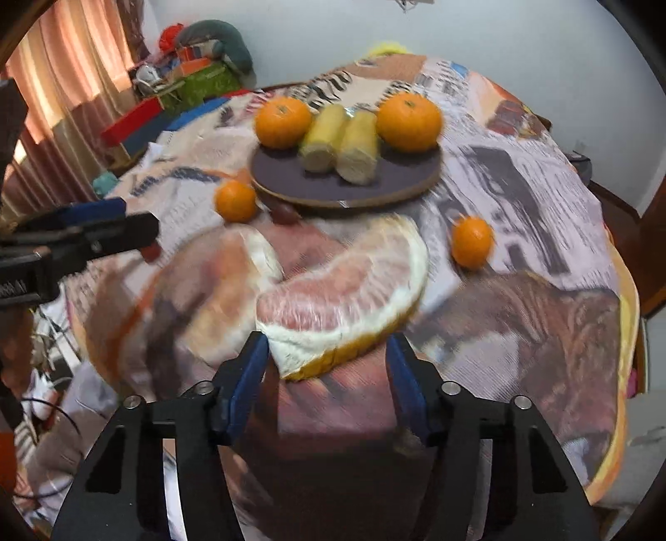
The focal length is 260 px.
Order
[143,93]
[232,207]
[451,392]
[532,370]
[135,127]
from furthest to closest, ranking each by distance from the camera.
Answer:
[143,93] → [135,127] → [232,207] → [532,370] → [451,392]

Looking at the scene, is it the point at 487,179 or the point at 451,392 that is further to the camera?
the point at 487,179

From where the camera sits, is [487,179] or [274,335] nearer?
[274,335]

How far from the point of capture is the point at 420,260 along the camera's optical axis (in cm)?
13.6

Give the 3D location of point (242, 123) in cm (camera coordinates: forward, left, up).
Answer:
(30.7, 11.8, 21.7)

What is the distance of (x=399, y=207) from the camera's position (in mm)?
187

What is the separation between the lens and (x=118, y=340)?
14.6 cm

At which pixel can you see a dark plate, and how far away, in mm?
[291,183], 222 mm

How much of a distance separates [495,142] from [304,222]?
0.287 m

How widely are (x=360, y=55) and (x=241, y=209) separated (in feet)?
4.779

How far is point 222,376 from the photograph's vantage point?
0.082 m

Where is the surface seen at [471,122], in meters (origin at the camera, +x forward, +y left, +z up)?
(0.302, -0.229, 0.241)

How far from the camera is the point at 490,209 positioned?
0.178 meters

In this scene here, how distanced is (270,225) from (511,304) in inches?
7.28

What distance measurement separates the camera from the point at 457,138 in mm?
243

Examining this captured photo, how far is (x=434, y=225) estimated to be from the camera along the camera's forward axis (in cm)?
17.4

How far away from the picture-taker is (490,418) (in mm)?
58

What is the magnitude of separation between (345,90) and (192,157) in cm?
33.3
